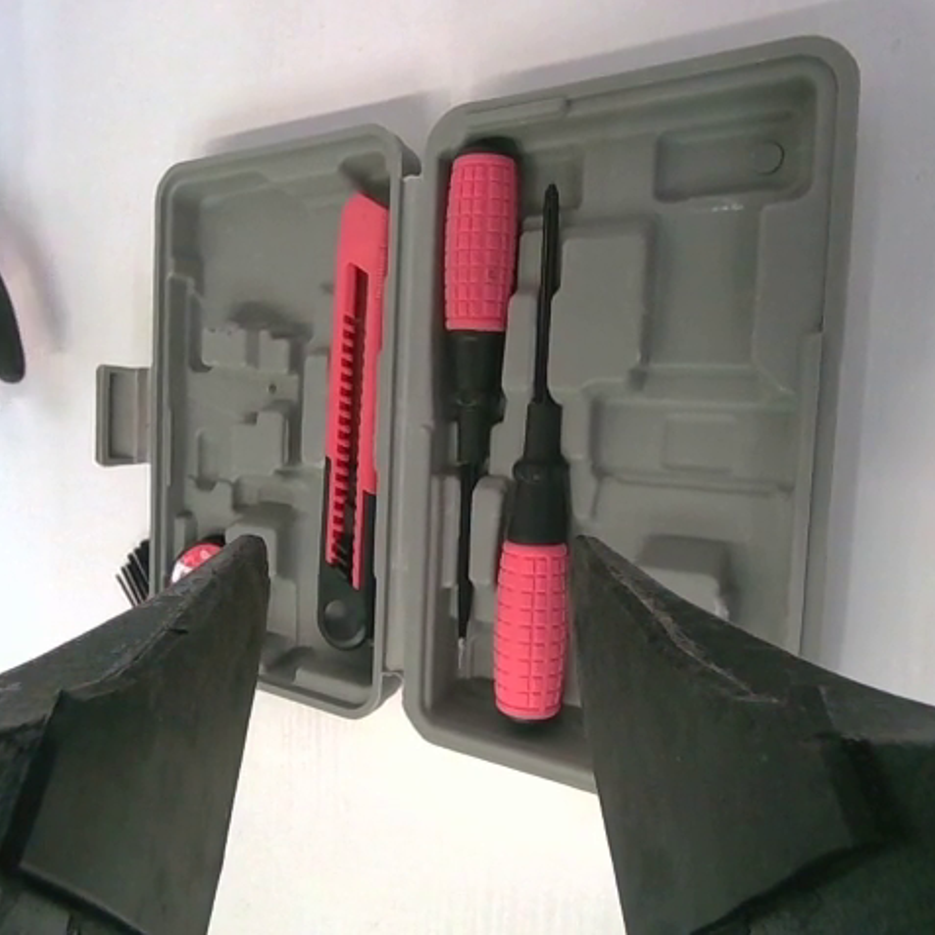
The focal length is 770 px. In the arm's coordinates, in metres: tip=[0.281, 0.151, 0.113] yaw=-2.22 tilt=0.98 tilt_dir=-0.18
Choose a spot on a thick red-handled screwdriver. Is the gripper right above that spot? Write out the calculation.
Thick red-handled screwdriver: at (483, 208)
Going straight down, the gripper lands at: (592, 505)
Gap right in the picture: about -0.030 m
Gap up in the picture: about 0.088 m
Picture right, in the arm's axes = (cos(yaw), sin(yaw)) = (cos(-2.22), sin(-2.22)) = (-0.605, -0.797)
Picture up, in the arm's axes = (-sin(yaw), cos(yaw)) = (0.797, -0.605)
Move = gap right * picture right + gap up * picture up = -0.030 * (-0.605, -0.797) + 0.088 * (0.797, -0.605) = (0.088, -0.029) m
Target = tip + move = (0.281, 0.151) + (0.088, -0.029) = (0.369, 0.122) m
Length of the move = sqrt(0.088^2 + (-0.029)^2) = 0.093 m
Lined up (within 0.02 m)? 0.093 >= 0.02, so no
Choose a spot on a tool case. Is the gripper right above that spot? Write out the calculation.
Tool case: at (700, 171)
Going straight down, the gripper lands at: (592, 505)
Gap right in the picture: about 0.030 m
Gap up in the picture: about 0.093 m
Picture right, in the arm's axes = (cos(yaw), sin(yaw)) = (cos(-2.22), sin(-2.22)) = (-0.605, -0.797)
Picture up, in the arm's axes = (-sin(yaw), cos(yaw)) = (0.797, -0.605)
Move = gap right * picture right + gap up * picture up = 0.030 * (-0.605, -0.797) + 0.093 * (0.797, -0.605) = (0.056, -0.080) m
Target = tip + move = (0.281, 0.151) + (0.056, -0.080) = (0.337, 0.071) m
Length of the move = sqrt(0.056^2 + (-0.080)^2) = 0.098 m
Lined up (within 0.02 m)? 0.098 >= 0.02, so no
